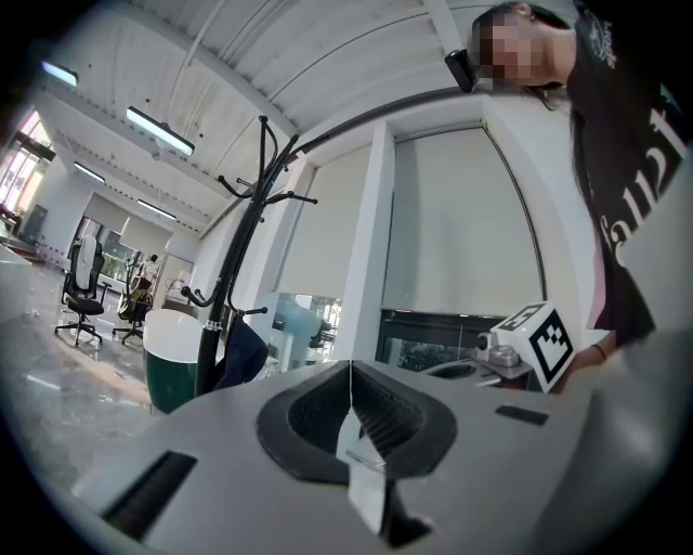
What's the distance between the surface at column 496, row 307 and the surface at column 297, row 162, in cm? Tell me briefly.
Answer:
Just about 223 centimetres.
camera to the surface at column 406, row 160 distance pls
Measure in cm. Answer in a sentence.
Answer:
The surface at column 406, row 160 sits about 105 centimetres away.
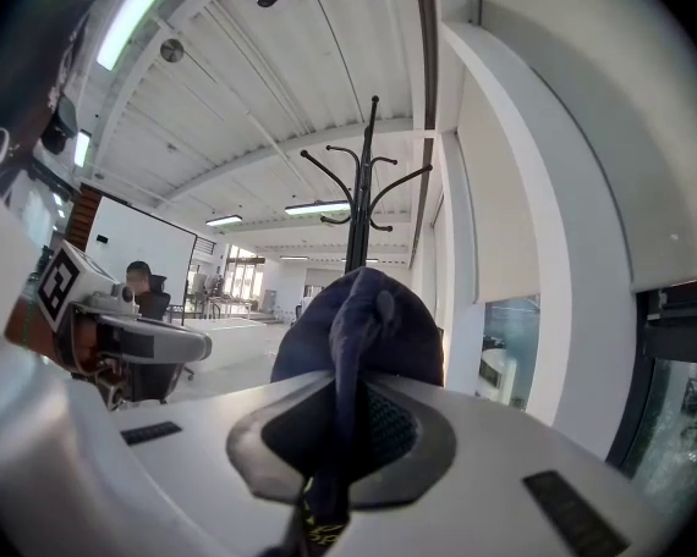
What's the distance between the surface at column 198, row 299 and the surface at column 217, row 207, in cm? Tell me briefly.
Answer:
Just about 225 centimetres.
camera to the surface at column 228, row 137 distance pls
Measure in cm. Answer in a sentence.
Answer:
The surface at column 228, row 137 sits about 173 centimetres away.
